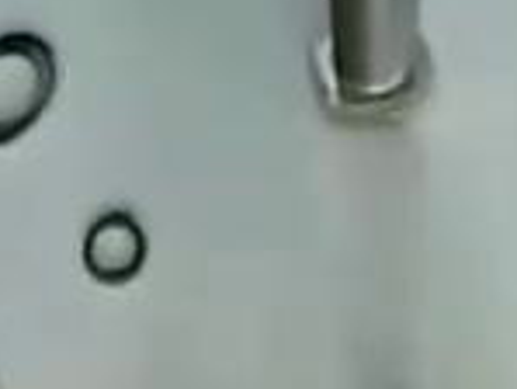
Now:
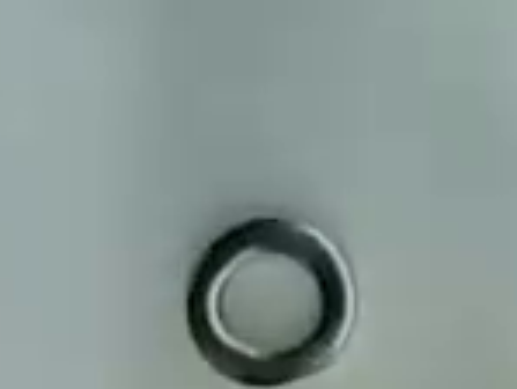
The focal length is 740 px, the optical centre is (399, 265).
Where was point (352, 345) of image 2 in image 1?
[60, 109]
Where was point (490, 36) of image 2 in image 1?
out of view
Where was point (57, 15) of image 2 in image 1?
out of view
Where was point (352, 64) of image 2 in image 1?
out of view
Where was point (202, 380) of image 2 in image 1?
out of view
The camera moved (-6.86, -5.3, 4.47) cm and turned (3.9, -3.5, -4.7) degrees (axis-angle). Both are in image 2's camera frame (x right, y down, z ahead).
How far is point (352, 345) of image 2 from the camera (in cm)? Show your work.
In image 1: (60, 109)
Lens distortion: too large to triangulate
Estimated depth ≈ 14.7 cm
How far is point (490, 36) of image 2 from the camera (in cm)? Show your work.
In image 1: out of view, so can't triangulate
Estimated depth ≈ 16.5 cm
